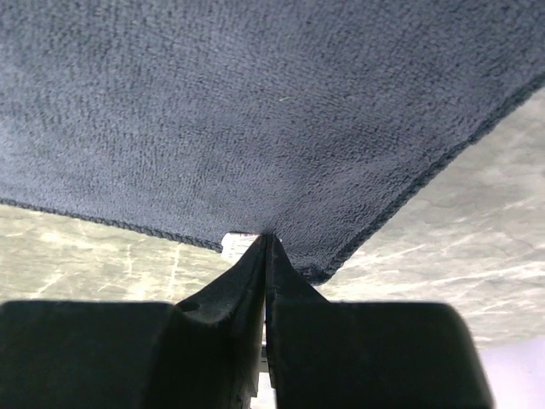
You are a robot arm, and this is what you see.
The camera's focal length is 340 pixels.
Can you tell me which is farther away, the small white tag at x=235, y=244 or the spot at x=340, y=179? small white tag at x=235, y=244
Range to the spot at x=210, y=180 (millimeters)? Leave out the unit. 118
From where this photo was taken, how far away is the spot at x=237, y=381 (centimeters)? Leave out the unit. 6.4
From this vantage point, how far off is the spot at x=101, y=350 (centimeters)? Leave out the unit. 3.1
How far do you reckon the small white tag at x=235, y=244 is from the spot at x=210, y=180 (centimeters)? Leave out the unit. 4.3
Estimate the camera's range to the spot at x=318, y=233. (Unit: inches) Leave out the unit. 5.6
